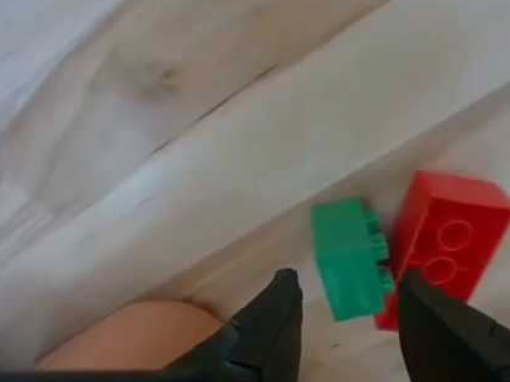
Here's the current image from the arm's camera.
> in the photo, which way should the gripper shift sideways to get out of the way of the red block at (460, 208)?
Left
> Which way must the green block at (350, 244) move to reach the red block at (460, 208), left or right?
Right
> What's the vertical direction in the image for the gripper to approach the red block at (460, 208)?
Up
